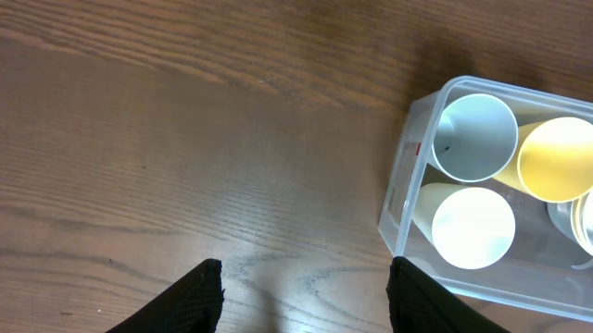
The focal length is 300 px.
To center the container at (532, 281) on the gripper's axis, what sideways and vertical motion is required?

The gripper should go 296 millimeters right and 224 millimeters down.

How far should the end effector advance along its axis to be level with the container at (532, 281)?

Roughly 205 millimeters ahead of the tips.

